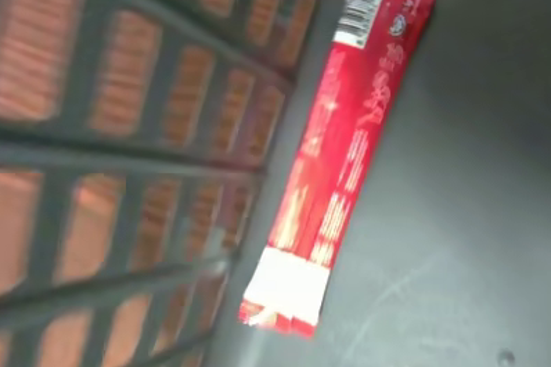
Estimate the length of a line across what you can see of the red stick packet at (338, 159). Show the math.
True span ≈ 2.8 cm
Edges: (299, 145), (367, 170)
Apparent span = √((367 - 299)² + (170 - 145)²) = 72 px
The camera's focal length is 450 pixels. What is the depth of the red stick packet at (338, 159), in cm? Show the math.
Depth = focal length × true span / apparent span = 450 × 2.8 / 72 = 17.5 cm
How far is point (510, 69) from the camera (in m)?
0.164
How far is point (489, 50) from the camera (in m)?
0.165
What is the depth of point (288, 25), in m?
0.148
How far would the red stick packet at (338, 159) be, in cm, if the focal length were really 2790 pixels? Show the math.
Depth = focal length × true span / apparent span = 2790 × 2.8 / 72 = 108.5 cm
